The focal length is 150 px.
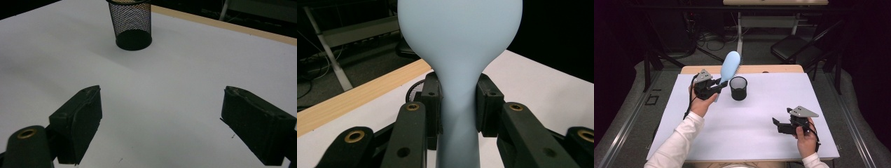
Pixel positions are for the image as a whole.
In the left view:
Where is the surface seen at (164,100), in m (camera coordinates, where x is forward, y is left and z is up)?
(0.237, -0.026, -0.026)

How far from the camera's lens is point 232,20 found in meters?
1.756

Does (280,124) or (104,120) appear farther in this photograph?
(104,120)

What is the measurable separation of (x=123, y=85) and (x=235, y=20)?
197.9cm

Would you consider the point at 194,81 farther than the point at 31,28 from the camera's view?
No

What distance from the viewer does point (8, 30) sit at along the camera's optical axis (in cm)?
39.2

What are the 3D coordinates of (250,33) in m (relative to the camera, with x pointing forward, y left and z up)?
(0.416, -0.281, 0.139)

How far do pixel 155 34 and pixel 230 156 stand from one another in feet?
0.962

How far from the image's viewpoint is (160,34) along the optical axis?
37.1 cm

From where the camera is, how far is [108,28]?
39.3cm

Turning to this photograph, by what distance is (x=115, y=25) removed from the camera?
0.980 feet

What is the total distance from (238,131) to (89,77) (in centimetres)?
24.7

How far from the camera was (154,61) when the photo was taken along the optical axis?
0.985 feet

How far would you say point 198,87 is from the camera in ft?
0.832

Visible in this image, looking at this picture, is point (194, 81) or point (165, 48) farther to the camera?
point (165, 48)

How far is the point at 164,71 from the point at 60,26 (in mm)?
322

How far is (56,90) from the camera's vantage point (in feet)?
0.829
